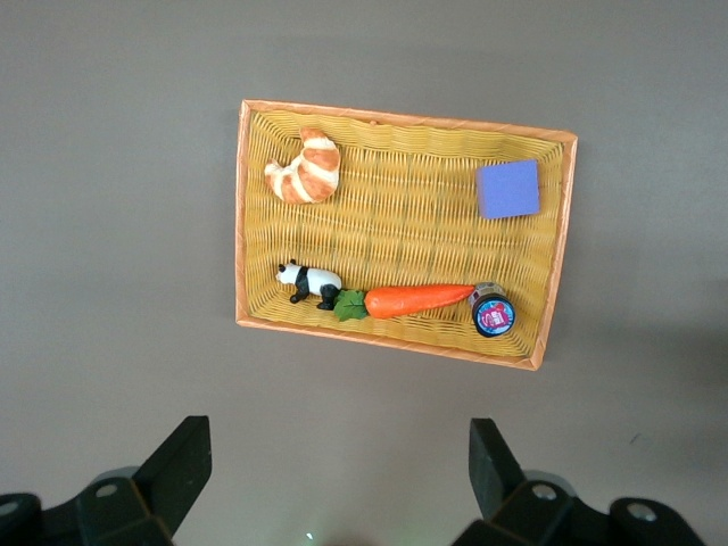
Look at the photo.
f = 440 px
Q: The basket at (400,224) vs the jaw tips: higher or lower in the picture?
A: higher
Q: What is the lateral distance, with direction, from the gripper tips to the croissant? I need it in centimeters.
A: left 6.2
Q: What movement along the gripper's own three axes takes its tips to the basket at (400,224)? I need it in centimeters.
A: right 5.4, up 9.5 and forward 43.5
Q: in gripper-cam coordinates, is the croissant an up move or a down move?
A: up
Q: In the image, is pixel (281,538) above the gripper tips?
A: no
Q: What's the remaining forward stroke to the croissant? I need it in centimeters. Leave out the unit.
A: 39.5
